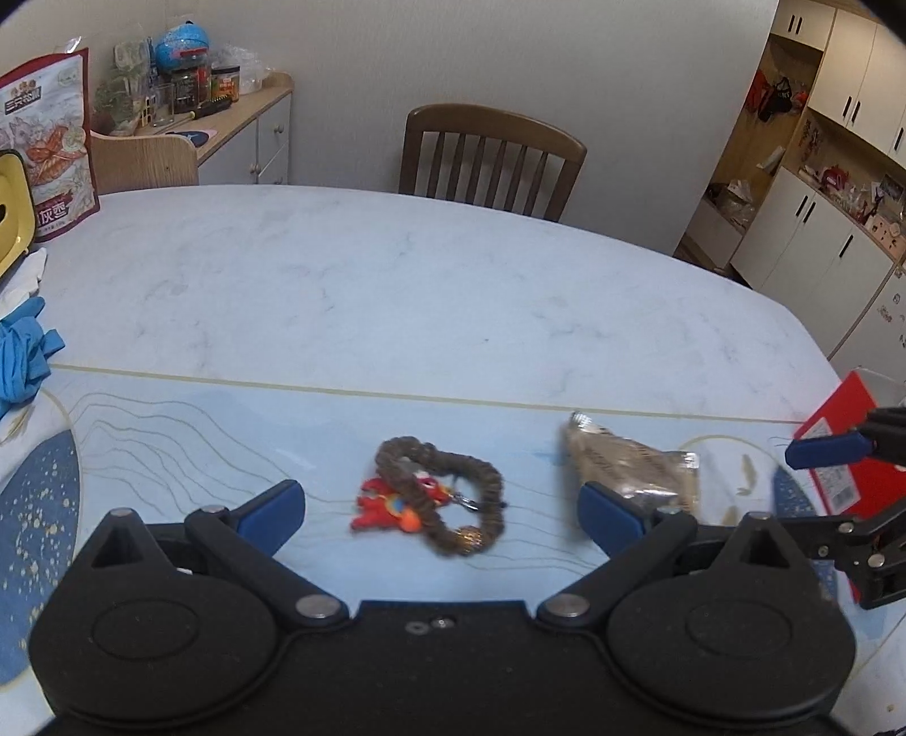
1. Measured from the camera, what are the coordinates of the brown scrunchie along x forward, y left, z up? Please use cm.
(21.0, -1.2, -8.0)
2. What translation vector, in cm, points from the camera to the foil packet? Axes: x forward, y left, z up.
(22.0, -12.2, -5.4)
